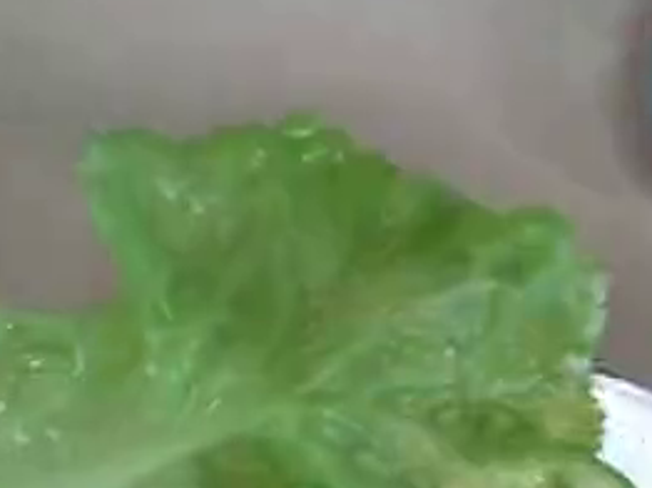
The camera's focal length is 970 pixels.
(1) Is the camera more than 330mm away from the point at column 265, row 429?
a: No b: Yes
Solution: a
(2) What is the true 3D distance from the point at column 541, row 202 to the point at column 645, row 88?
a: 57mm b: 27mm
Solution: a
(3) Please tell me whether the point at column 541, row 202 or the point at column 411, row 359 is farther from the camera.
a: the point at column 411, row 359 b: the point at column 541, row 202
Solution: b
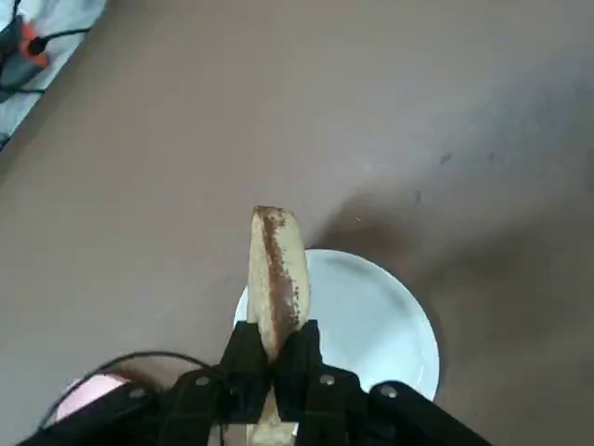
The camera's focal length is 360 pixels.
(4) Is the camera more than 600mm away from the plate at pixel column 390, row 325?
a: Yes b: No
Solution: b
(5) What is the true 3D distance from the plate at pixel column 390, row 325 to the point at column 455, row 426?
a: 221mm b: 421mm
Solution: a
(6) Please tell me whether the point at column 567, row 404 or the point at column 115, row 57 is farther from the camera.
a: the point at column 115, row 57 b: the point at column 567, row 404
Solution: a
